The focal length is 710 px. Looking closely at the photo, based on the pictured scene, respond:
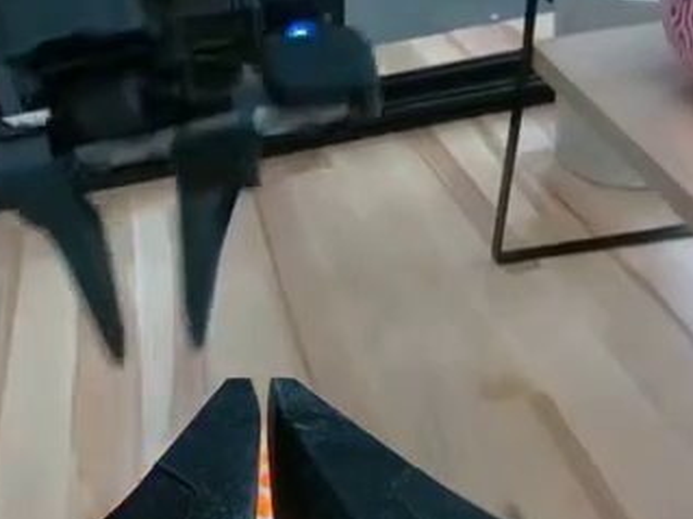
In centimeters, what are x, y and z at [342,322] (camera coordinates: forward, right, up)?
(44.6, -0.5, -3.9)

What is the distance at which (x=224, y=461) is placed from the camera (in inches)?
2.93

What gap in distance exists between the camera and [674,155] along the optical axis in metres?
0.303

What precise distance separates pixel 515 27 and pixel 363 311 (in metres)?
0.464

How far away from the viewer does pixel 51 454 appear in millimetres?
364

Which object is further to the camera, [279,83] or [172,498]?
[279,83]

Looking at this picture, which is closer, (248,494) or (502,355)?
(248,494)

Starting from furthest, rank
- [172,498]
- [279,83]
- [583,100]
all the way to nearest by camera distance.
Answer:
[583,100], [279,83], [172,498]

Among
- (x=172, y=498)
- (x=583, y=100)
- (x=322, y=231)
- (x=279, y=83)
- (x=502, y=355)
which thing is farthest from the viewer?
(x=322, y=231)

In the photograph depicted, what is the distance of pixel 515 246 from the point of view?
50.1 cm

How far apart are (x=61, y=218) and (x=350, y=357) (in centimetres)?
22.1

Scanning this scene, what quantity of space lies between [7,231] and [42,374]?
18.0 centimetres

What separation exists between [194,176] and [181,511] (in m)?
0.197

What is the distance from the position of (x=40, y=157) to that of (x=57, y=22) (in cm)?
5.6

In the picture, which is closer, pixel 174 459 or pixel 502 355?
pixel 174 459

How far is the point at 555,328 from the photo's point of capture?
1.439 feet

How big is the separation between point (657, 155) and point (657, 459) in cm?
15.1

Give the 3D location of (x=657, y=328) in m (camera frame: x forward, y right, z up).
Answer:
(0.437, 0.171, -0.040)

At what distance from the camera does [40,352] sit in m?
0.428

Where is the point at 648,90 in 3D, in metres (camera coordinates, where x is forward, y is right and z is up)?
(0.347, 0.130, 0.074)

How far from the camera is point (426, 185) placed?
0.565m

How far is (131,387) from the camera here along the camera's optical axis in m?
0.405

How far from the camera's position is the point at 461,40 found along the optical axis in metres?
0.771
